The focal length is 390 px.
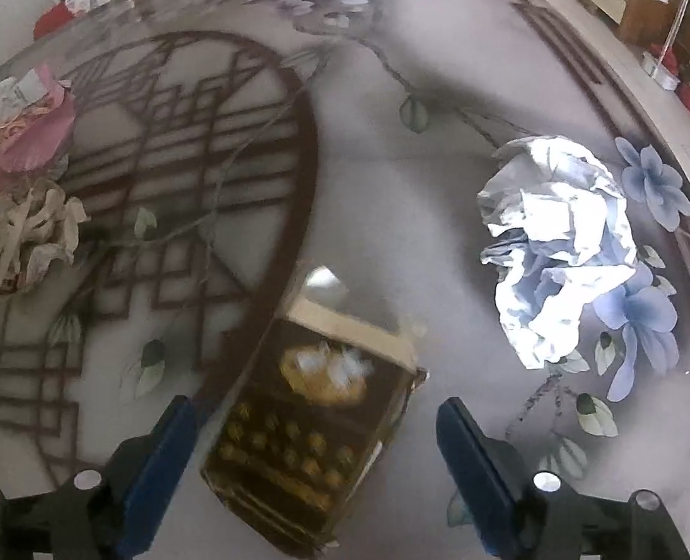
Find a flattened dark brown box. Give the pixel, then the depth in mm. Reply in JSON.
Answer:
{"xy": [316, 434], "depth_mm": 109}

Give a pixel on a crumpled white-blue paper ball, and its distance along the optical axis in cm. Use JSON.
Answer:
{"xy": [555, 245], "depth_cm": 10.8}

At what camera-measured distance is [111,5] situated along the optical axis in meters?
0.389

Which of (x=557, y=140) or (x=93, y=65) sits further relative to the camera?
(x=93, y=65)

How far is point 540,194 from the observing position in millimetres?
111

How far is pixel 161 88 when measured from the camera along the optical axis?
0.782 ft

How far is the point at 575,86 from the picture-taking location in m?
0.204

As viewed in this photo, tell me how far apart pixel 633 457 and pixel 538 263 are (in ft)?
0.308

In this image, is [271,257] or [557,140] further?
[271,257]

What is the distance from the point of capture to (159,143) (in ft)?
0.686

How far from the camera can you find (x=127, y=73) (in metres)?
0.261

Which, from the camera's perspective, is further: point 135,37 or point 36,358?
point 135,37

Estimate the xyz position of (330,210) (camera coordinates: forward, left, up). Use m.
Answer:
(0.173, 0.006, 0.031)

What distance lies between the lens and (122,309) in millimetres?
162

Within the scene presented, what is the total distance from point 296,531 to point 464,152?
0.179 meters

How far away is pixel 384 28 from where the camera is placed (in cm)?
24.2

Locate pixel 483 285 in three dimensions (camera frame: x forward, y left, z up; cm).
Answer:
(15.1, -5.6, -0.2)

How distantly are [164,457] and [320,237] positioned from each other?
113 millimetres

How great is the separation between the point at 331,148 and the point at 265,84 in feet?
0.259
